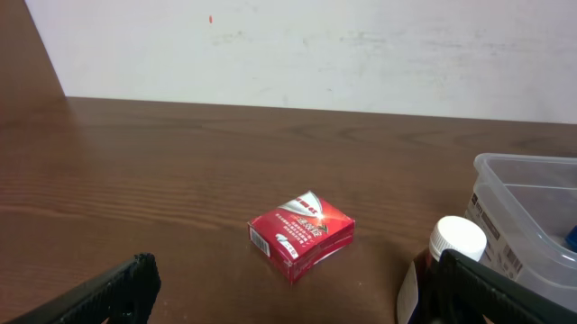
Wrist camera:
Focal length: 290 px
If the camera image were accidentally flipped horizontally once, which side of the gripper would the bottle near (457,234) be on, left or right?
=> left
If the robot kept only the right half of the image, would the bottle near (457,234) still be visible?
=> yes
